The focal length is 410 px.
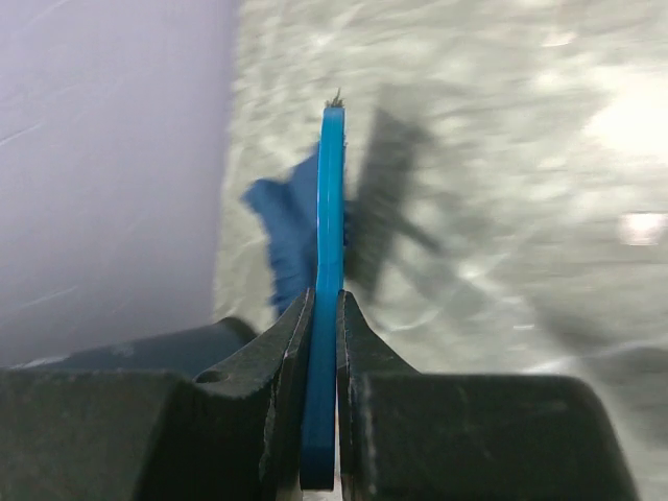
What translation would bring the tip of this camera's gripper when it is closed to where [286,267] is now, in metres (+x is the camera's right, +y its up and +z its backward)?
(-0.032, 0.005, -0.133)

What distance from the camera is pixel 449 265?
0.180m

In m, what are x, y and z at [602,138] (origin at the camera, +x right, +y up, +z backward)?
(0.082, 0.034, -0.127)

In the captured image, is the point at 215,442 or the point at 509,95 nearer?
the point at 215,442

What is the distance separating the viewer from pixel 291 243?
0.884ft

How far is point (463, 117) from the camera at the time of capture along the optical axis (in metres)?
0.167

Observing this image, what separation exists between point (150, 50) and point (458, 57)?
0.282 m

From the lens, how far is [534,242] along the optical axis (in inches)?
5.82

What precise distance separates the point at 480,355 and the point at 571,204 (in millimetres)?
71

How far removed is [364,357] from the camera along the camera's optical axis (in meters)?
0.086

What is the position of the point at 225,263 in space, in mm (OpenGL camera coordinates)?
(-112, -15, -399)

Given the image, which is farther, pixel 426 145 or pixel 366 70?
pixel 366 70

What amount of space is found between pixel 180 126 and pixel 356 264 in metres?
0.242

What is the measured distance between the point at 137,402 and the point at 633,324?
5.51 inches

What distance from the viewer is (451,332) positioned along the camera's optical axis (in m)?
0.182

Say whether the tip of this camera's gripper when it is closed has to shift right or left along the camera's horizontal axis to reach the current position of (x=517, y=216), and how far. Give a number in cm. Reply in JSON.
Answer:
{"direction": "right", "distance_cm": 7.1}

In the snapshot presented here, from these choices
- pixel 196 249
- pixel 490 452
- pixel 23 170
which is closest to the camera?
pixel 490 452

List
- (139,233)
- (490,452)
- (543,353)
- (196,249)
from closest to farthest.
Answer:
(490,452) → (543,353) → (139,233) → (196,249)

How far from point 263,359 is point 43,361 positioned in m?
0.303

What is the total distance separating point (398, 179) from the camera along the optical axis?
201mm

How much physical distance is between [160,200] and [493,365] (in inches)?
13.35

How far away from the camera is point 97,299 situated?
0.400 m

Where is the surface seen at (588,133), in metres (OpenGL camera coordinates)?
(0.079, 0.037, -0.130)

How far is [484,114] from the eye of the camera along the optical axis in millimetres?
160

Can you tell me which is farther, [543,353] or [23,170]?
[23,170]

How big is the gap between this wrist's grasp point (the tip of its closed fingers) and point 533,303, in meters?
0.076

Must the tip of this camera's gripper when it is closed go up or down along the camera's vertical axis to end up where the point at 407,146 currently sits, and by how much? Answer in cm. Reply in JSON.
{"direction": "up", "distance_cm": 6.6}
